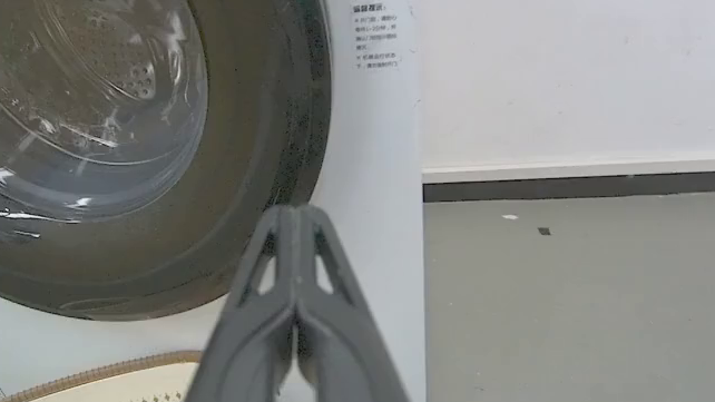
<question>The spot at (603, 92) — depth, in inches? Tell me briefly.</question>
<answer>It's about 37.2 in away.</answer>
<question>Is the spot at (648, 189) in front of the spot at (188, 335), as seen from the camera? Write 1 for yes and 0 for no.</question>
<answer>0</answer>
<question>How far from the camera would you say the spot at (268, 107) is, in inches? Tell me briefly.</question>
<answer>The depth is 15.3 in.</answer>
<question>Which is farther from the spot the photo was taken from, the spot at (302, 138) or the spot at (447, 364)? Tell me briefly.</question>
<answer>I'd go with the spot at (447, 364).</answer>
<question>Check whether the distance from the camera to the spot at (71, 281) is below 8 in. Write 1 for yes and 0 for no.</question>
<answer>0</answer>
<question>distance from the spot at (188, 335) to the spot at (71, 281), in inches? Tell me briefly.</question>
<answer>roughly 5.4 in</answer>
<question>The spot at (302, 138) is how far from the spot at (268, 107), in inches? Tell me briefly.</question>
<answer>I get 1.3 in.</answer>
